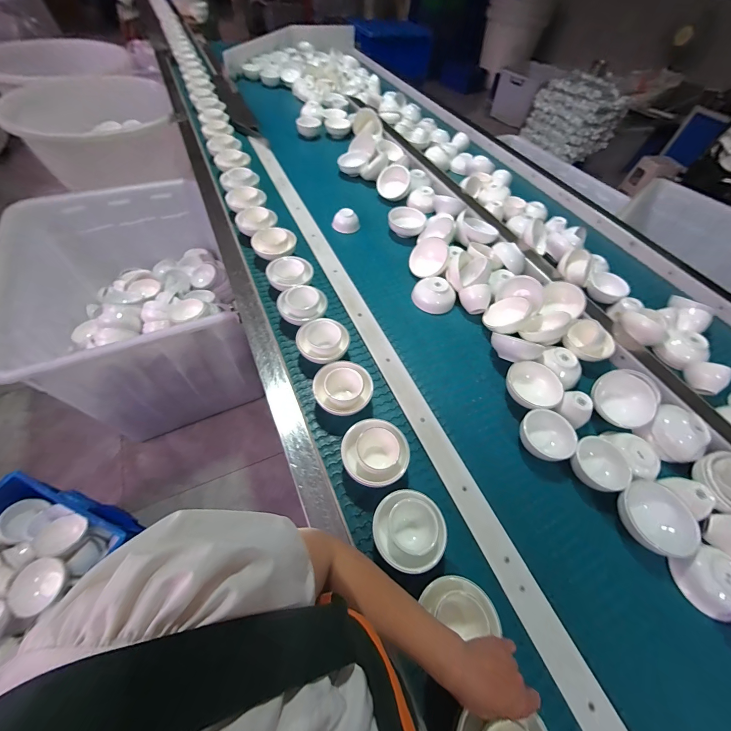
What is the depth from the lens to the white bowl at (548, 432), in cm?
62.5
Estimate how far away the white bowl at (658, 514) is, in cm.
55.0
